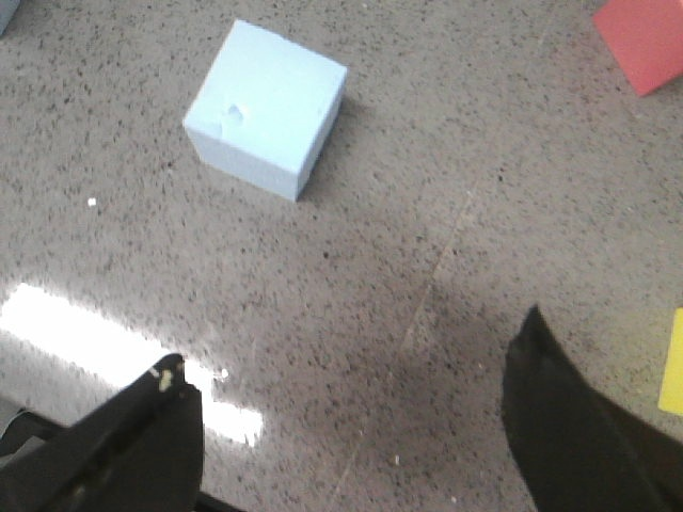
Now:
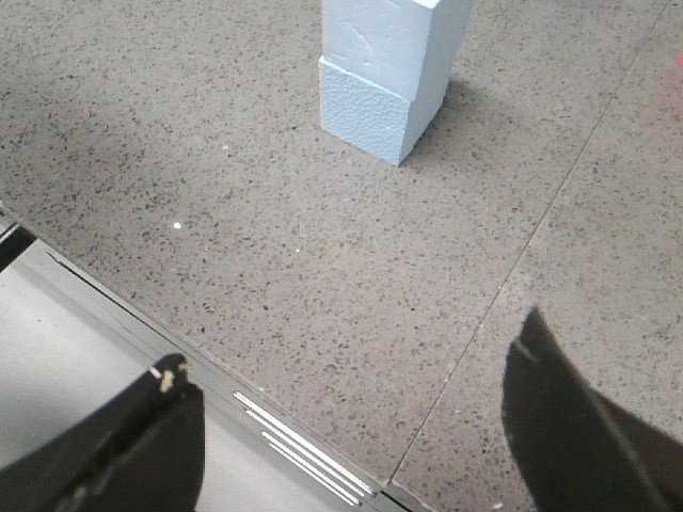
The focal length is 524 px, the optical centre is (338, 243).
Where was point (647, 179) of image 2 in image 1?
[549, 183]
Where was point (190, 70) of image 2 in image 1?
[28, 93]
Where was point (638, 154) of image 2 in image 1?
[543, 152]
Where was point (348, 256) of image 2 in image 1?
[253, 319]
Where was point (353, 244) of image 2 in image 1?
[257, 305]
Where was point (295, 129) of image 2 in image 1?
[171, 166]
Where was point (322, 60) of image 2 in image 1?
[187, 121]
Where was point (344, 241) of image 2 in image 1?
[246, 302]
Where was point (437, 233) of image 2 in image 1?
[342, 277]
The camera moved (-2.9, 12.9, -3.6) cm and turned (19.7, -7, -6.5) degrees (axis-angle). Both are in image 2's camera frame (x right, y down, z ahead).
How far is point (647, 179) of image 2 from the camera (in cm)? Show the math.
Match in image 1: (549, 183)
Lens distortion: small
With the camera's turn undone = (549, 183) rotated by (-19.7, 7, 6.5) degrees = (631, 398)
Parallax in y = 398 - 179 = 219 px
Pixels from centre = 398 - 243 = 155 px
Depth = (focal length × move down - pixels from centre × move ahead) / parallax = (524 × 12.9 - 155 × (-3.6)) / 219 = (6759.6 - (-558)) / 219 = 7317.6 / 219 = 33.4 cm
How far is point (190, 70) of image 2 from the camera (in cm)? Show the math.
Match in image 1: (28, 93)
Lens distortion: small
With the camera's turn undone = (28, 93) rotated by (-19.7, 7, 6.5) degrees = (128, 253)
Parallax in y = 253 - 70 = 183 px
Pixels from centre = 253 - 243 = 10 px
Depth = (focal length × move down - pixels from centre × move ahead) / parallax = (524 × 12.9 - 10 × (-3.6)) / 183 = (6759.6 - (-36)) / 183 = 6795.6 / 183 = 37.1 cm
